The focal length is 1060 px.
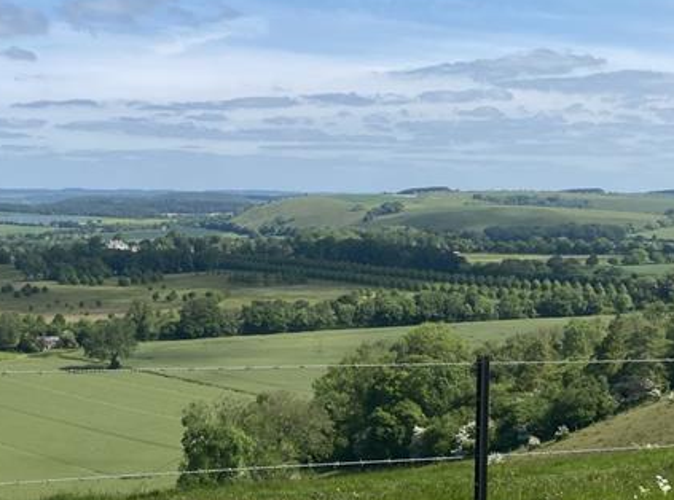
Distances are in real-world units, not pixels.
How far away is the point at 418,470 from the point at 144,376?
37584 mm

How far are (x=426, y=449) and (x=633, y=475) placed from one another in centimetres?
3099

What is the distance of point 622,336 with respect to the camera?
81025mm

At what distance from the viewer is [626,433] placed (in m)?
47.3

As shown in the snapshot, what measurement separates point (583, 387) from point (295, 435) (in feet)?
51.5

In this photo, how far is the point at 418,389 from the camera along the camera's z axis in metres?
52.1

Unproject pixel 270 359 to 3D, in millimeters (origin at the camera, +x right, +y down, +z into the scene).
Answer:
(-4971, 8054, 77185)

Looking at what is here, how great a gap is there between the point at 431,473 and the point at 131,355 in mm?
48056

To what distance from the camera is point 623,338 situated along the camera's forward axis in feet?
264

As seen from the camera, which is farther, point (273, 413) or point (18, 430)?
point (273, 413)

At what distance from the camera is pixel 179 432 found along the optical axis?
57.4 metres

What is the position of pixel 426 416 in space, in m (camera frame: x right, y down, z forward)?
(4.16, 8.00, 51.06)

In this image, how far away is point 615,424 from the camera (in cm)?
5186

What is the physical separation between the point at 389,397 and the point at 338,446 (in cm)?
561

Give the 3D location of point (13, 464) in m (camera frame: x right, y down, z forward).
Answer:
(-14.00, 9.32, 44.33)

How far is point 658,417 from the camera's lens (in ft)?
167

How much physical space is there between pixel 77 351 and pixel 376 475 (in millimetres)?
49470

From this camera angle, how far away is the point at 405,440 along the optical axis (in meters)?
52.5

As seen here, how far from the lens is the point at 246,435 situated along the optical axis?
54307 millimetres
